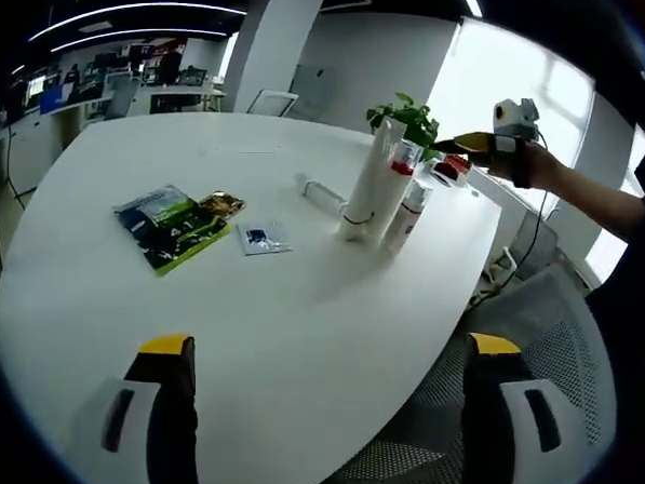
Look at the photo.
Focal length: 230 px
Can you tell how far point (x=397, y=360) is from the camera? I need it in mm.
204
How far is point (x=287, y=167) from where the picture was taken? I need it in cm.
51.6
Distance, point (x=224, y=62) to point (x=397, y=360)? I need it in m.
5.939
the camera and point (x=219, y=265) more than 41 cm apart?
No
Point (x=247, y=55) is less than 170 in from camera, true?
Yes
